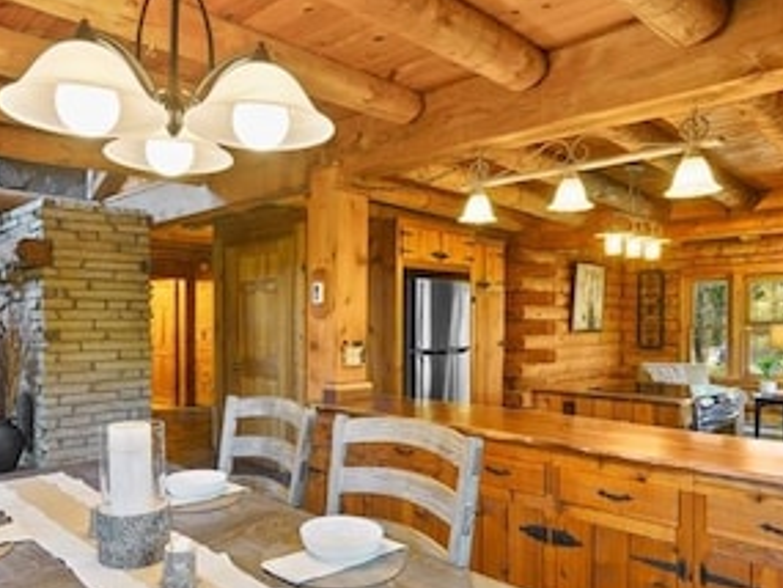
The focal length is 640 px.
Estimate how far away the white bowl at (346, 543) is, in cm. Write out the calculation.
Edges: (300, 539), (384, 539)
Physical size ~ 19.9 cm
Size in the image = 384 - 300 = 84 px
Depth = focal length * physical size / size in the image = 640 * 19.9 / 84 = 151.6 cm
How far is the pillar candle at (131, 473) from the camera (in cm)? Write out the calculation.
Edges: (132, 420), (131, 514)
Physical size ~ 21.4 cm
Size in the image = sqrt((132 - 131)**2 + (514 - 420)**2) = 94 px
Depth = focal length * physical size / size in the image = 640 * 21.4 / 94 = 145.7 cm
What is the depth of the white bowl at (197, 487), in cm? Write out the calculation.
Edges: (163, 491), (230, 482)
Physical size ~ 20.9 cm
Size in the image = sqrt((230 - 163)**2 + (491 - 482)**2) = 68 px
Depth = focal length * physical size / size in the image = 640 * 20.9 / 68 = 196.7 cm
